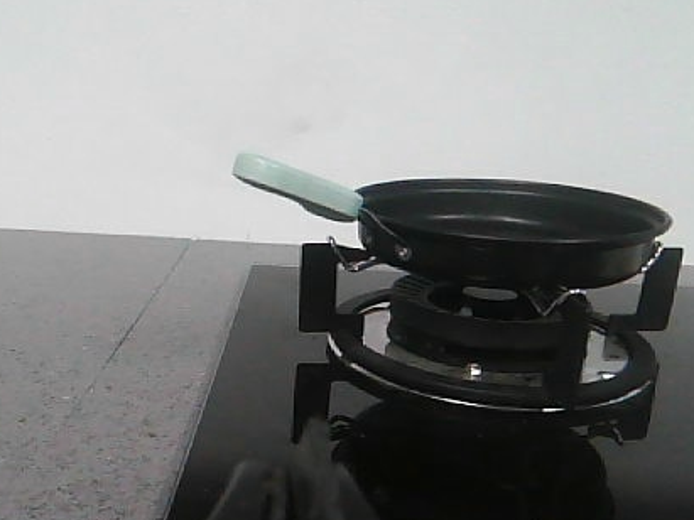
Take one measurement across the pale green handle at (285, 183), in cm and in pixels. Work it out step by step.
Actual span ≈ 6.1 cm
Endpoints: (235, 164), (358, 211)
Span in pixels = sqrt((358 - 235)^2 + (211 - 164)^2) = 132 px
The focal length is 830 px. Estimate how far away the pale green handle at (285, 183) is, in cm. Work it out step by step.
Distance = focal length * actual span / span in pixels = 830 * 6.1 / 132 = 38.4 cm
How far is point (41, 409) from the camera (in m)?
0.386
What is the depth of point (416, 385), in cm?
40.3
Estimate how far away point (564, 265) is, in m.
0.371
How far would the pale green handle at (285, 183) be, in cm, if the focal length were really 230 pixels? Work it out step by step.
Distance = focal length * actual span / span in pixels = 230 * 6.1 / 132 = 10.6 cm
